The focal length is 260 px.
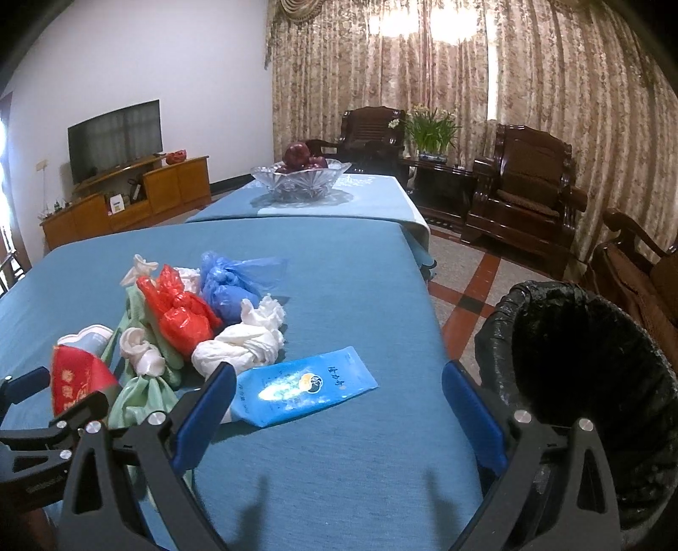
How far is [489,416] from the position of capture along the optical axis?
0.217 ft

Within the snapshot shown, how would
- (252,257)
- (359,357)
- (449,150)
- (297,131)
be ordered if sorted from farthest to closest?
(297,131)
(449,150)
(252,257)
(359,357)

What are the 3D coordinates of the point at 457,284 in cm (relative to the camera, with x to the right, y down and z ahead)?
(60.0, -2.4, 123.9)

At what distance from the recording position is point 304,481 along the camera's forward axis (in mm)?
127

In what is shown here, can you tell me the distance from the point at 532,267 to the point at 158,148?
3.69m

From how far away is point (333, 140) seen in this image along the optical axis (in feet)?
9.52

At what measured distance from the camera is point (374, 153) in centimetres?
196.2

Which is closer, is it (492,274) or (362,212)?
(362,212)

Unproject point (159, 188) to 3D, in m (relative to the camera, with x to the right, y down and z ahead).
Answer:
(-1.943, -1.084, 2.165)

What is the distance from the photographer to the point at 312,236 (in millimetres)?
435

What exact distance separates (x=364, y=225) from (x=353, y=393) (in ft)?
1.19

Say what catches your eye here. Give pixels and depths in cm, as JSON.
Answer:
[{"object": "blue tube", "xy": [305, 386], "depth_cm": 18.4}, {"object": "blue tablecloth", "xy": [339, 488], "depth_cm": 12.4}]

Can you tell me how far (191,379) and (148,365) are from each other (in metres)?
0.04

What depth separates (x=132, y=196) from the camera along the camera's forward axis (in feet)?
6.88

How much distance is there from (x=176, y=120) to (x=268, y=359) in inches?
135.60

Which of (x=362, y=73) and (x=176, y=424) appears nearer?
(x=176, y=424)

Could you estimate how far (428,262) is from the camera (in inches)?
20.88

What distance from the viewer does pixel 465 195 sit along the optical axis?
1.68m
